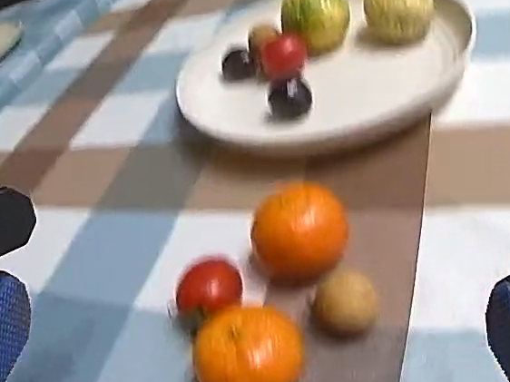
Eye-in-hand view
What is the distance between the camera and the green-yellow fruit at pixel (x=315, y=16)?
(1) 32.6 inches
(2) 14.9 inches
2
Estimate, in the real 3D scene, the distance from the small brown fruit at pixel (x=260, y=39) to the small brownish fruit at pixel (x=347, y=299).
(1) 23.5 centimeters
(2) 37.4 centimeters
1
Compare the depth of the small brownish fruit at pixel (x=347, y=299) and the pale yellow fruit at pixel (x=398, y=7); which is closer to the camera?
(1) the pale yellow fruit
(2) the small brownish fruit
2
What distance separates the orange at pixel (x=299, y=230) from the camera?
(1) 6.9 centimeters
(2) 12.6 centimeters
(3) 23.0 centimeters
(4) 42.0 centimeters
3
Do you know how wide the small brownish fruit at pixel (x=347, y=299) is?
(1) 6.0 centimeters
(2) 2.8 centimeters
2
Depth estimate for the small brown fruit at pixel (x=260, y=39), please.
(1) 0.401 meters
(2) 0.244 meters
1
